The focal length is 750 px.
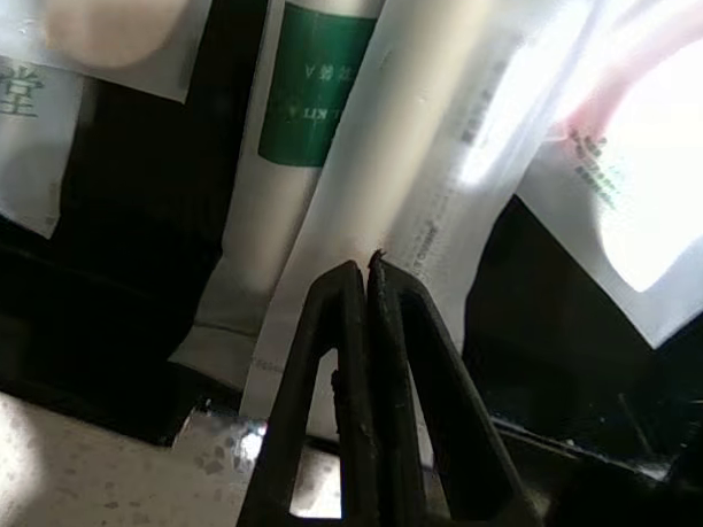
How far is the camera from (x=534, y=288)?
0.17 metres

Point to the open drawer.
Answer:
(635, 477)

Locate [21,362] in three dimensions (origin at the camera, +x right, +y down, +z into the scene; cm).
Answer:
(-6.2, 1.9, 13.5)

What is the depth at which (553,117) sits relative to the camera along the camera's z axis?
13.4cm

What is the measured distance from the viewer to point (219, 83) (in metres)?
0.15

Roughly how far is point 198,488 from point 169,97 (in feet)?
0.35

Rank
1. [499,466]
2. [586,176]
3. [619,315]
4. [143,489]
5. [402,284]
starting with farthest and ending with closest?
[143,489], [619,315], [586,176], [402,284], [499,466]

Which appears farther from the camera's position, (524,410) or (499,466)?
(524,410)

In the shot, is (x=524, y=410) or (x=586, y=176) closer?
(x=586, y=176)

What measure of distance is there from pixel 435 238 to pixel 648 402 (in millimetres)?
79

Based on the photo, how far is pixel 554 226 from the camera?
15.2 cm

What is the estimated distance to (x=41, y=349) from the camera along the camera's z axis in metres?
0.14

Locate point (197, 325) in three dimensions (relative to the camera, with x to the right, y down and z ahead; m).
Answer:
(-0.035, 0.014, 0.165)

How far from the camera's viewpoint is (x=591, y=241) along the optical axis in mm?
151

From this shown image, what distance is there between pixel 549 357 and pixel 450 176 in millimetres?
64

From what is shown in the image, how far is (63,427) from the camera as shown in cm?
19.1

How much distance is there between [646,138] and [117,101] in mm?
101

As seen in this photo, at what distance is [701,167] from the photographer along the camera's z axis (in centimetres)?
14.3
